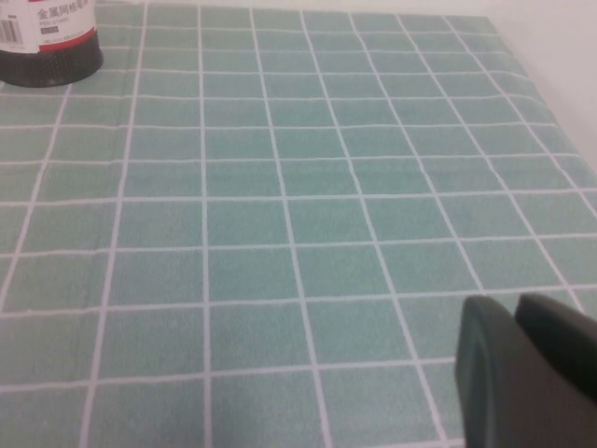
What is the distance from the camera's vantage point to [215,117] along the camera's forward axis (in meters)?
0.439

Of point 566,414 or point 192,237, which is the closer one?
point 566,414

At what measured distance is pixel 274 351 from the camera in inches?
11.02

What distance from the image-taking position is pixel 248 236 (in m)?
0.341

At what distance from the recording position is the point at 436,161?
435 mm

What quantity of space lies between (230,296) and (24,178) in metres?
0.155

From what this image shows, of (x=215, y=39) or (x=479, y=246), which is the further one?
(x=215, y=39)

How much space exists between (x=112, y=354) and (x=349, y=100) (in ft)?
1.021

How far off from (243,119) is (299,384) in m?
0.239

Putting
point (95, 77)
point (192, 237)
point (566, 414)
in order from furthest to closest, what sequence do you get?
1. point (95, 77)
2. point (192, 237)
3. point (566, 414)

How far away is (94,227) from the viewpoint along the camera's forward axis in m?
0.326

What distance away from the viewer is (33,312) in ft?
0.905

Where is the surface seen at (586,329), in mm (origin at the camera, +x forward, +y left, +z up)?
(98, -51, -17)

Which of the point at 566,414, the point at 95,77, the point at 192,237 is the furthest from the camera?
the point at 95,77

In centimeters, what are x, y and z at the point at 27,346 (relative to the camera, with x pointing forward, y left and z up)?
(26.1, 12.1, -5.4)

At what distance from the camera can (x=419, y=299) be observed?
0.323 meters

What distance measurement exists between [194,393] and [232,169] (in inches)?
7.02

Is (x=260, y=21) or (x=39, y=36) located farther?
(x=260, y=21)

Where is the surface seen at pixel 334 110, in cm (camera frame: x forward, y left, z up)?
(47.2, -3.7, 10.1)

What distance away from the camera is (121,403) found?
247 millimetres

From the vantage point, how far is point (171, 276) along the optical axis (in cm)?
30.6

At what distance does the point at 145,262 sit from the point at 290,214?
9.9 cm

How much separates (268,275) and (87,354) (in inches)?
4.09
